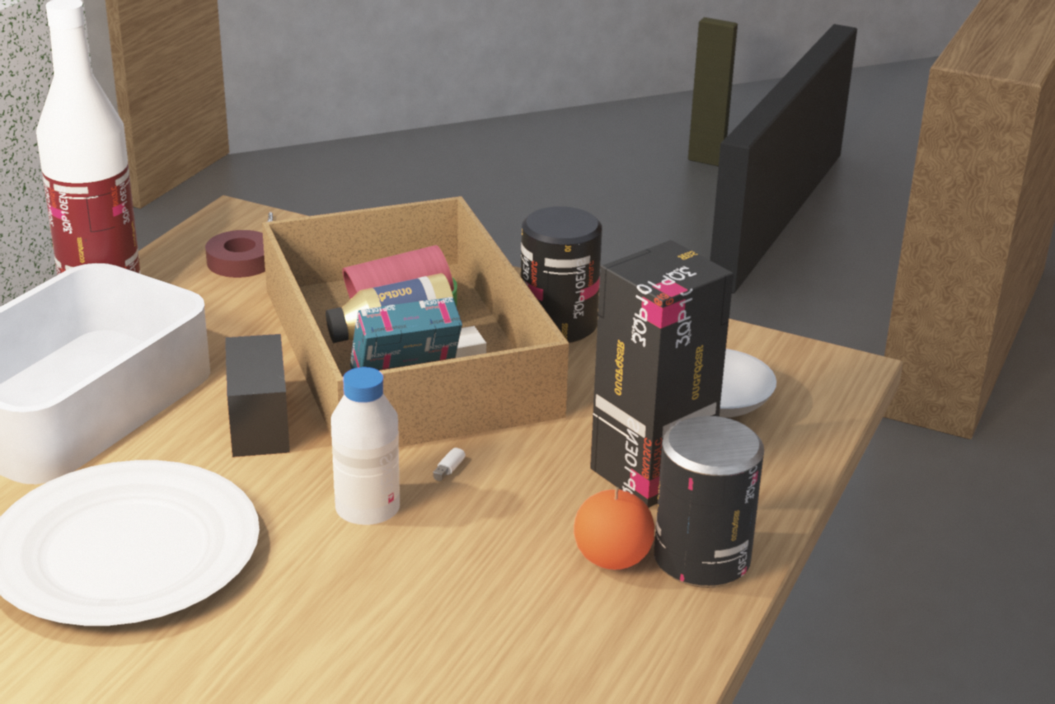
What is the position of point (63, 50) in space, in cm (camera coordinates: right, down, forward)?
(-40.1, -26.1, 139.2)

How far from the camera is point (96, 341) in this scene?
1482mm

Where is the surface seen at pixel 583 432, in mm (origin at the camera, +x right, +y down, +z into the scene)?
(48, 69, 1377)

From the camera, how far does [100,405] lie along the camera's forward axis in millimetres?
1316

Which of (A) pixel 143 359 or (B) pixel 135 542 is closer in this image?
(B) pixel 135 542

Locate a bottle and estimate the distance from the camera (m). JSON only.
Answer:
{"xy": [365, 450], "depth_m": 1.222}

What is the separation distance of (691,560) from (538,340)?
0.30 meters

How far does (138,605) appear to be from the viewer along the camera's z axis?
1.15 metres

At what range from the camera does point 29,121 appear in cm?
170.2

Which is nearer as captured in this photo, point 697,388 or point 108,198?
point 697,388

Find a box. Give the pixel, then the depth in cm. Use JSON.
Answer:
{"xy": [405, 335], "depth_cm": 133.3}

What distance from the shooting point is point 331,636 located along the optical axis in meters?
1.15

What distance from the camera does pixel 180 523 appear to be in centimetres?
124.7

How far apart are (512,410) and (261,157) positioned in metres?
2.88

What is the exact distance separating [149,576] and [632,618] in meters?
0.36

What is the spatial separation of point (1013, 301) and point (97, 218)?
2.19 metres

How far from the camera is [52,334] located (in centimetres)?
145.5

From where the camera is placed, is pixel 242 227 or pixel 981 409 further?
pixel 981 409

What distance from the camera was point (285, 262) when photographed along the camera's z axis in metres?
1.47
